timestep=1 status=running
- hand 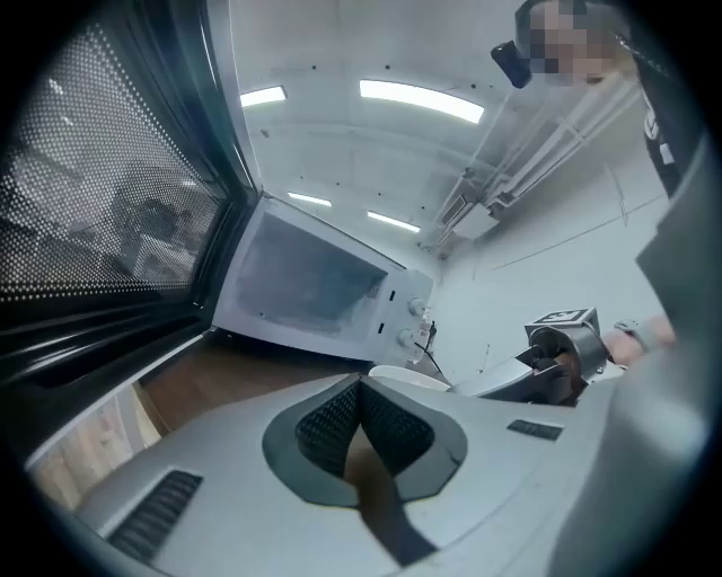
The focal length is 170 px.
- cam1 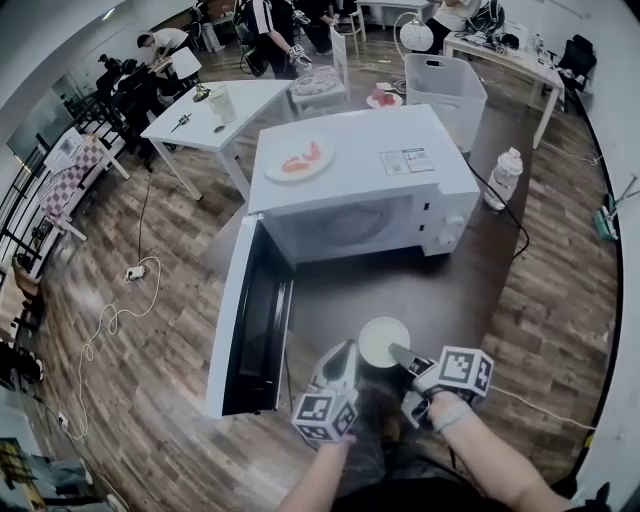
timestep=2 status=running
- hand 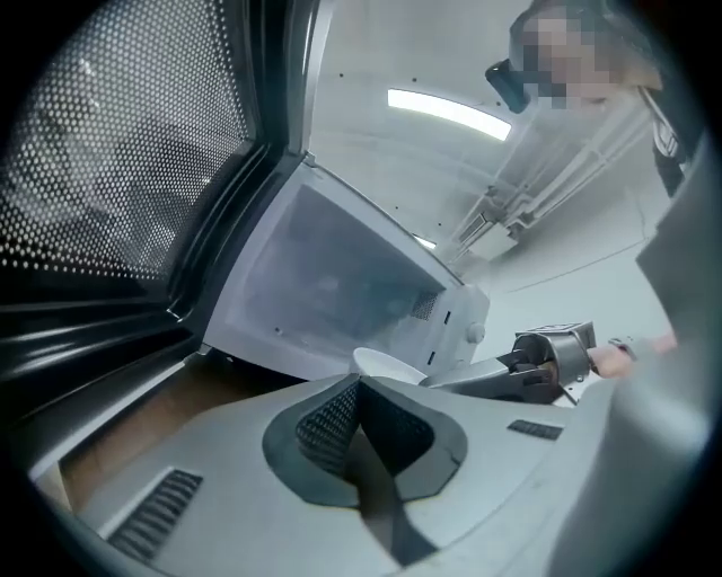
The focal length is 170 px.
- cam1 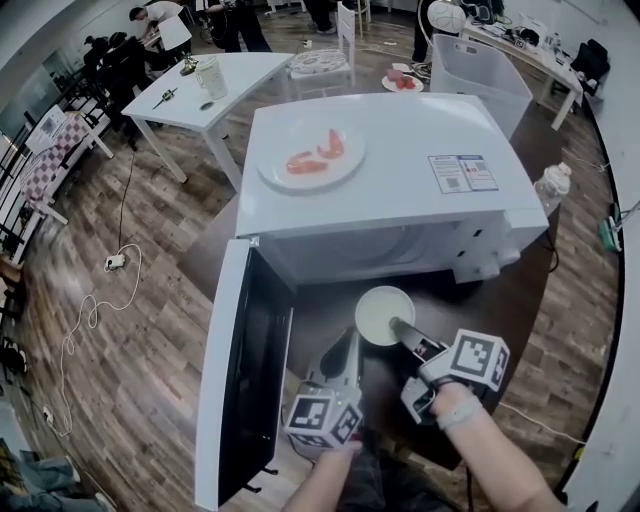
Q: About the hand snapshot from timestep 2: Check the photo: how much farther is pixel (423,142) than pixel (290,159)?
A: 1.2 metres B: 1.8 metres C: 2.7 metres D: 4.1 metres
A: B
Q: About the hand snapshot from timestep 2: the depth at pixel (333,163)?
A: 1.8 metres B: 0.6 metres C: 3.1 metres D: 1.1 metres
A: C
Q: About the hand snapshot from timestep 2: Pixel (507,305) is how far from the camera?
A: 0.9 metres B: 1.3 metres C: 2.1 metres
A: C
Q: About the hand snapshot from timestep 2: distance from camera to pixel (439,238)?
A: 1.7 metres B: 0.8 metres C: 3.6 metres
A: C
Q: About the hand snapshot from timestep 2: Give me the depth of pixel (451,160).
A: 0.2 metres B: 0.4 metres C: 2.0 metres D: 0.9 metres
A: C
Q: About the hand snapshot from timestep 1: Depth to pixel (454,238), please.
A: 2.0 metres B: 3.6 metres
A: B
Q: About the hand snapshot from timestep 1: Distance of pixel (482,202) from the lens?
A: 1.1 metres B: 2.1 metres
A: B
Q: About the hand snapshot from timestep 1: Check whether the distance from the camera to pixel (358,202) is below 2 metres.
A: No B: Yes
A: A
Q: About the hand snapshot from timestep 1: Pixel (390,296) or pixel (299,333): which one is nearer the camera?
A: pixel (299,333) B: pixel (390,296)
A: A
